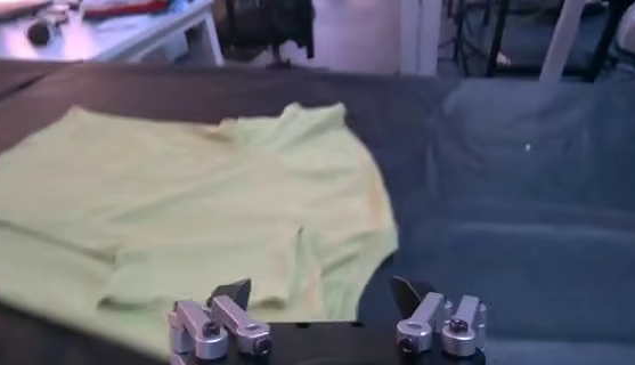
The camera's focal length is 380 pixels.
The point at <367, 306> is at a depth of 30.8 cm.
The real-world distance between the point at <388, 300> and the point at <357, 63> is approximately 250.9 cm.
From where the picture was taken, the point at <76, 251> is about 37.7 cm away.
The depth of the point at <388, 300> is 31.1 cm.
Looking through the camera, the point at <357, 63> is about 263.6 cm away.
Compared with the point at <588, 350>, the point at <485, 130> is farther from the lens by 21.9 cm.
